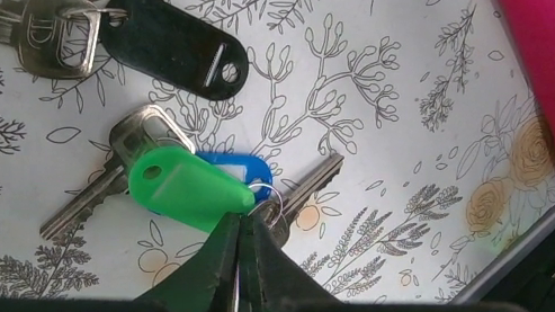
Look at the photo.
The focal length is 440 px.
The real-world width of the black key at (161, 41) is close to 2.1 cm.
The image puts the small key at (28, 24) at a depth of 11.7 cm.
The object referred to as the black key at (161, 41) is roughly 4.7 cm long.
